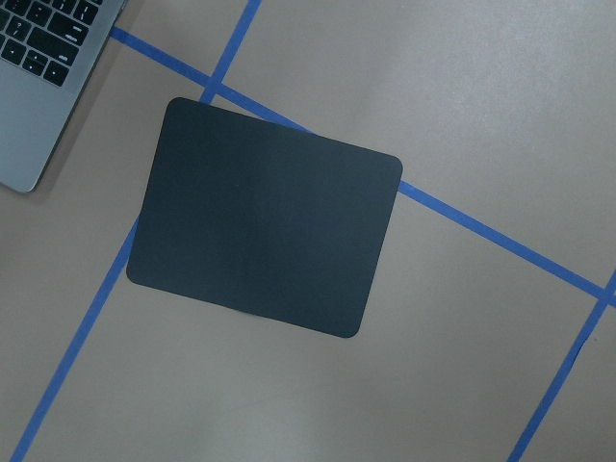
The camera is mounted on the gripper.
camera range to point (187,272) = 38.5 cm
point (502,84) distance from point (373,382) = 28.4 cm
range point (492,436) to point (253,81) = 38.0 cm
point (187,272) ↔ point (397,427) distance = 23.3 cm
